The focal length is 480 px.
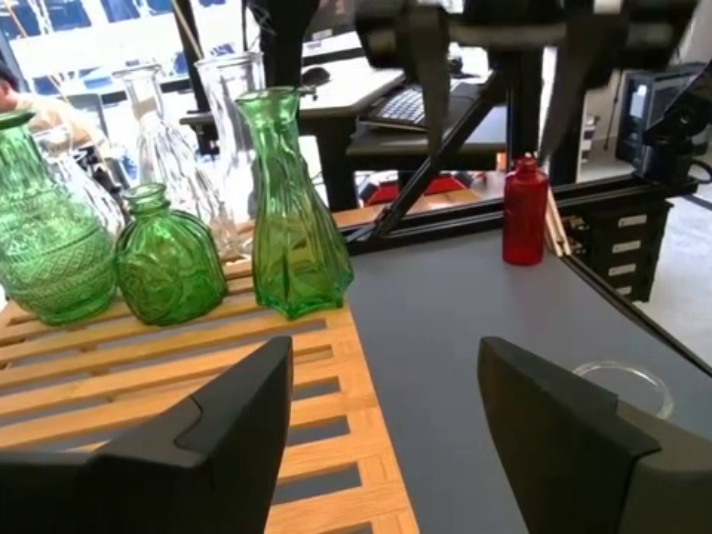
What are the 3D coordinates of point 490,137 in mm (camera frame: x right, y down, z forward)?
(253, -246, 921)

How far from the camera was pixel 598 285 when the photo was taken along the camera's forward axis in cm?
57.7

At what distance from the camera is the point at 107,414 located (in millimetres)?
232

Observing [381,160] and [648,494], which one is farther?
[381,160]

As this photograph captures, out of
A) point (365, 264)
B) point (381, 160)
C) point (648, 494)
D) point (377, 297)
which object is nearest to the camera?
point (648, 494)

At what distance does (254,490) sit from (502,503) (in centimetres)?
32.9

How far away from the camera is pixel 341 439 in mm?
203

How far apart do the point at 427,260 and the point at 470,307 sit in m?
0.13

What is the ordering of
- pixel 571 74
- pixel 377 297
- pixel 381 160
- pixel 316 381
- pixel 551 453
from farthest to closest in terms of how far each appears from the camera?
pixel 381 160 → pixel 377 297 → pixel 571 74 → pixel 316 381 → pixel 551 453

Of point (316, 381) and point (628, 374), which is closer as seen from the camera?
point (316, 381)

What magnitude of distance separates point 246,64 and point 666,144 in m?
0.69

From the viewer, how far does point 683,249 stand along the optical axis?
2355mm

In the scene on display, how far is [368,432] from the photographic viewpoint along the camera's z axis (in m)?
0.20

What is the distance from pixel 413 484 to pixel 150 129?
329mm

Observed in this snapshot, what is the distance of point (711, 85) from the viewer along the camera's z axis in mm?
686

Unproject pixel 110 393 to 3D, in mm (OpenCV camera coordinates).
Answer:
(-133, 68, 252)

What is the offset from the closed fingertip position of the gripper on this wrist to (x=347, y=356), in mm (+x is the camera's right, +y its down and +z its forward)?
(-11, 27, 143)

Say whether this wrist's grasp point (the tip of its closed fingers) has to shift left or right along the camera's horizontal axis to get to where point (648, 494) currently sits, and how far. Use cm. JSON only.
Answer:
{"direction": "right", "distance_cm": 2.7}

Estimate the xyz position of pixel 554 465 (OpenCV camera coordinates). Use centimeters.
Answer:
(3.1, 3.1, 7.5)

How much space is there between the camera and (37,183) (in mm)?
286

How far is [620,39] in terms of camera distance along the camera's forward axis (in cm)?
25.6

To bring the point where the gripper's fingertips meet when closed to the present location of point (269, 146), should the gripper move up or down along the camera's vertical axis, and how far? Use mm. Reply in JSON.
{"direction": "up", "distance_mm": 84}

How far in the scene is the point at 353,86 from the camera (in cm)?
116.6

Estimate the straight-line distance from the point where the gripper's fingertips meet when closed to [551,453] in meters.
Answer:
0.04

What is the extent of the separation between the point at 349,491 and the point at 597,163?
3.61 m

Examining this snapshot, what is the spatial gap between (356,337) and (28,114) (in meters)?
0.23

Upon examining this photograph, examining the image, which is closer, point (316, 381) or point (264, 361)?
point (264, 361)
